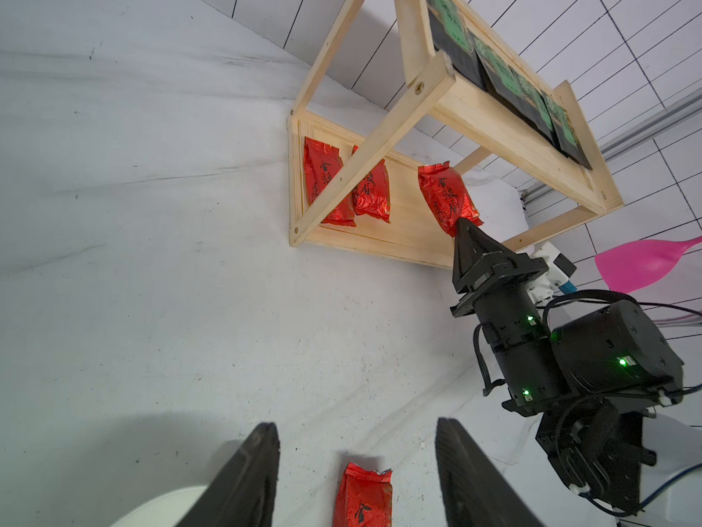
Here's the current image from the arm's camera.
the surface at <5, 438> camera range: 177 millimeters.
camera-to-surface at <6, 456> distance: 175 millimeters.
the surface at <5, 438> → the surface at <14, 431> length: 5 millimeters.
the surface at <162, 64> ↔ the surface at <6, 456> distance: 343 millimeters.
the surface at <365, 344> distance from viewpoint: 352 millimeters.
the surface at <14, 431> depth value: 179 millimeters.
